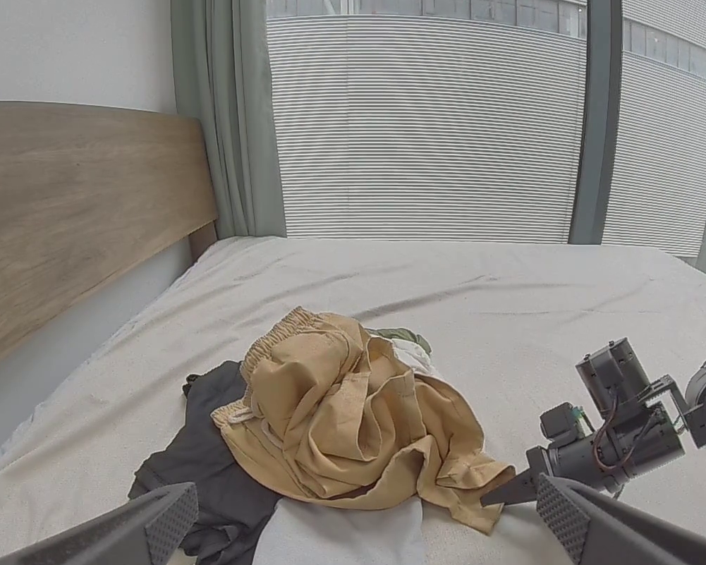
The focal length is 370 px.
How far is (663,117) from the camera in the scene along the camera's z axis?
1.27 meters

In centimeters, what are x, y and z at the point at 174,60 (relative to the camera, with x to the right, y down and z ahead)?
(-66.0, -82.8, 116.5)

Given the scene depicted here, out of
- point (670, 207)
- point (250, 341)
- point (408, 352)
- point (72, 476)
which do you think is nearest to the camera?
point (72, 476)

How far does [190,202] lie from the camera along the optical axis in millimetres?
1163

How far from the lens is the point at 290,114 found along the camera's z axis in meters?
1.39

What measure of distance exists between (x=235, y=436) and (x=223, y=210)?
1.14m

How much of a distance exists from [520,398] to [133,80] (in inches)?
50.04

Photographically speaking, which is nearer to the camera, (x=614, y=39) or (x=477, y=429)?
(x=477, y=429)

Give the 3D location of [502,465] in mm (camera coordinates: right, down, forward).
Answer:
(176, 215, 380)

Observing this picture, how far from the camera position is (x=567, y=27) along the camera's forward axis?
126.1 cm

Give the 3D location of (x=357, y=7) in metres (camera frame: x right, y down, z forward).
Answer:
(0.015, -1.093, 1.260)

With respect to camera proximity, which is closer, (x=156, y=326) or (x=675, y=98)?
(x=156, y=326)

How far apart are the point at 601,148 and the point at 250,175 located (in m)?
1.44

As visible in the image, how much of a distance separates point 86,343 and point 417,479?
739mm

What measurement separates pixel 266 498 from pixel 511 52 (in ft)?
5.60

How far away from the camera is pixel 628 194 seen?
1.40 meters

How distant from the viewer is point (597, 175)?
4.481 feet

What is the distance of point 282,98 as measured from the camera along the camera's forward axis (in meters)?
1.37

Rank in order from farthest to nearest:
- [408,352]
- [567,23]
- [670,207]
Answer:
[670,207]
[567,23]
[408,352]

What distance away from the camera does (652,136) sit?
4.278 feet

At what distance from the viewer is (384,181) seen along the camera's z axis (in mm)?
1486

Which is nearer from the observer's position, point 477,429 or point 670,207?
point 477,429

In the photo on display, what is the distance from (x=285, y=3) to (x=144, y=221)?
105.5cm
